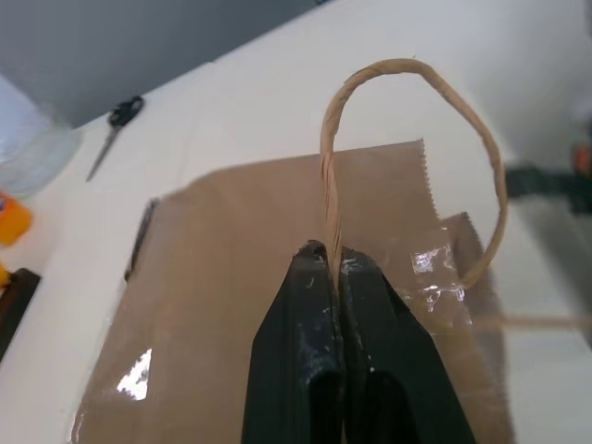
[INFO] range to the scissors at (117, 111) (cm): 56
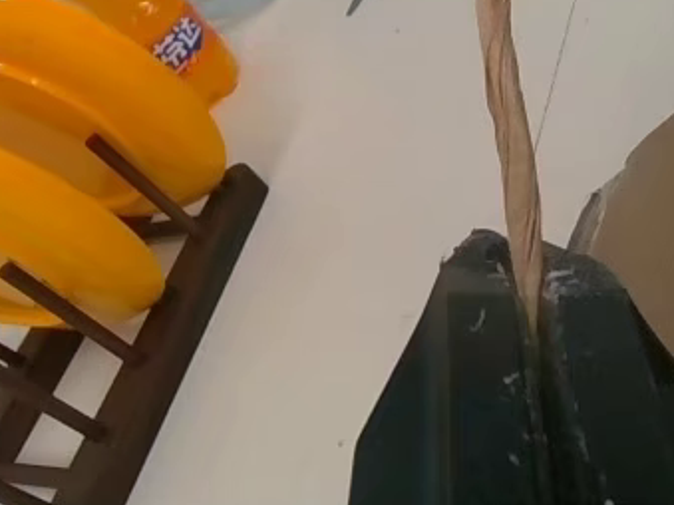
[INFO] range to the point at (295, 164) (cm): 43
